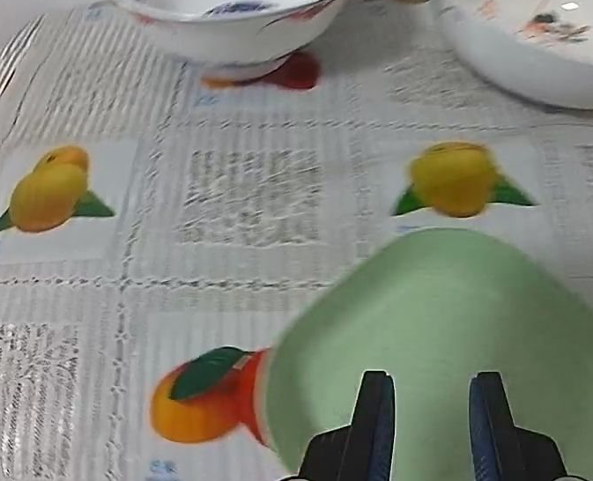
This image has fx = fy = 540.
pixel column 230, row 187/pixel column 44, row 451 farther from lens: Pixel column 230, row 187
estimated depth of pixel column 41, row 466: 8.6 inches
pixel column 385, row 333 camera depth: 9.2 inches
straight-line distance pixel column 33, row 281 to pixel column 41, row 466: 4.0 inches
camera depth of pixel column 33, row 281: 10.9 inches
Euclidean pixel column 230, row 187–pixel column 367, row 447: 9.2 inches
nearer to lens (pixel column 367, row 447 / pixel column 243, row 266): Pixel column 367, row 447
